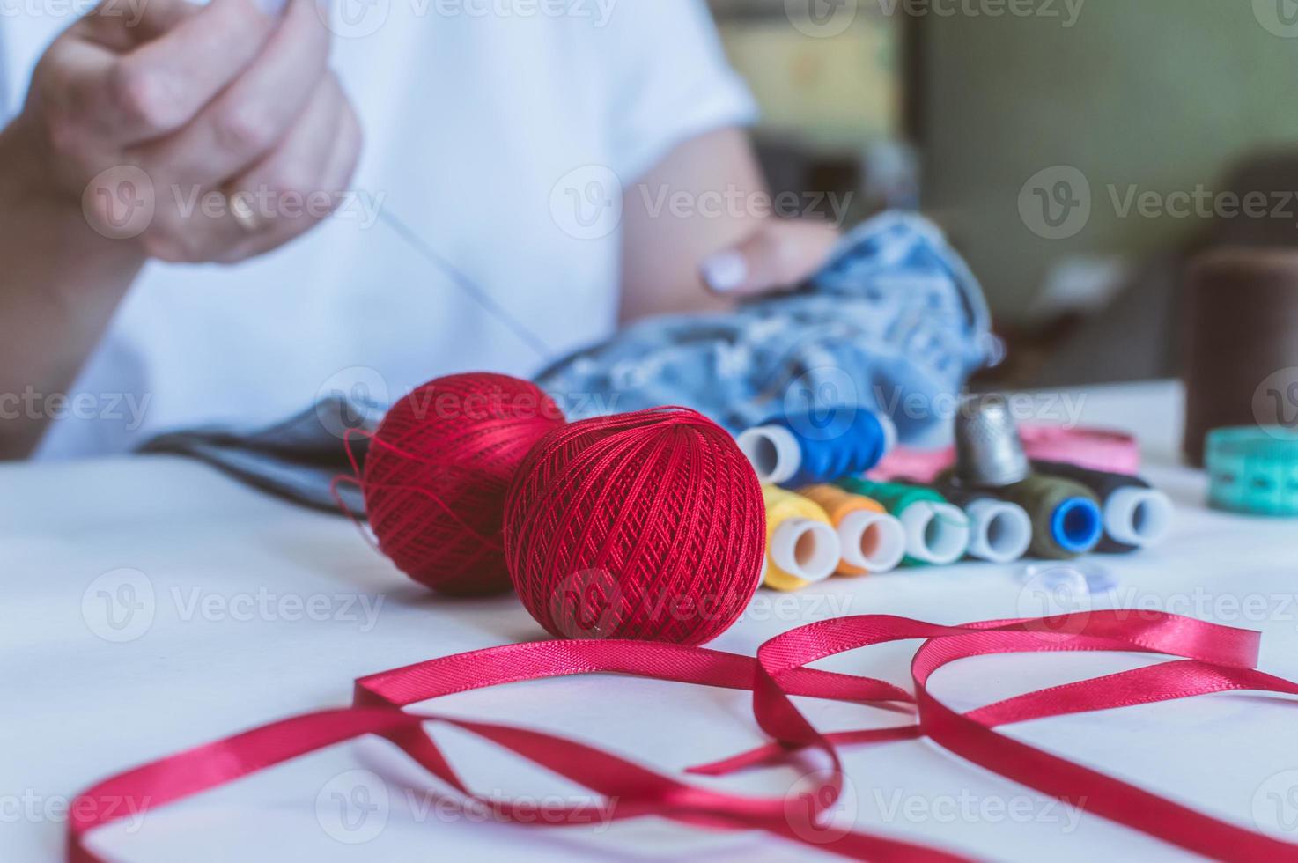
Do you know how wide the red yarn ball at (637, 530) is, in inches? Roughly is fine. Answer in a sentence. The span of the red yarn ball at (637, 530) from edge to edge is 2in.
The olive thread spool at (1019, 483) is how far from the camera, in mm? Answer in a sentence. The distance between the lens and the olive thread spool at (1019, 483) is 444mm.
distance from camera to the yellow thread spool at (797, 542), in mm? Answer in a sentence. Looking through the camera, the yellow thread spool at (797, 542) is about 422mm away.
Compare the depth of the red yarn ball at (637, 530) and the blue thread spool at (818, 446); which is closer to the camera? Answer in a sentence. Weighing the red yarn ball at (637, 530) against the blue thread spool at (818, 446) for camera distance, the nearer is the red yarn ball.
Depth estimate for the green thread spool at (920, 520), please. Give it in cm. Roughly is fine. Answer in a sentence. The range from the camera to the green thread spool at (920, 520) is 43cm.
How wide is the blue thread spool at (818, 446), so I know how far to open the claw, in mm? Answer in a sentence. The blue thread spool at (818, 446) is approximately 19mm in width.
